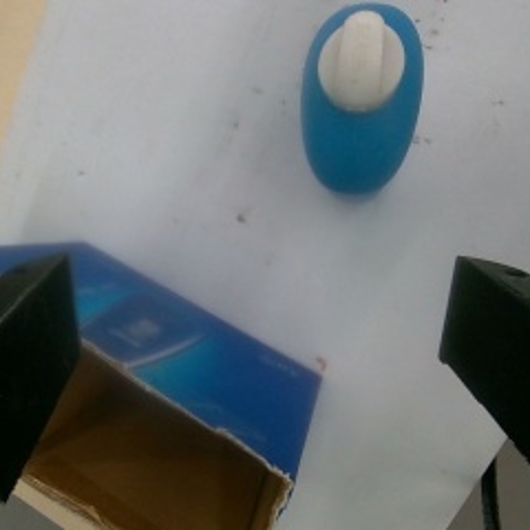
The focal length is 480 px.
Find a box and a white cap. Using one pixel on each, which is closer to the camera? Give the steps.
Box: pixel (168, 451), depth ≈ 37.0 cm
White cap: pixel (363, 49), depth ≈ 17.8 cm
Depths: 17.8 < 37.0
Answer: white cap
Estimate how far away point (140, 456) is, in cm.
35.1
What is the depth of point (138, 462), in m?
0.34
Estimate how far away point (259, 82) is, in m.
0.38
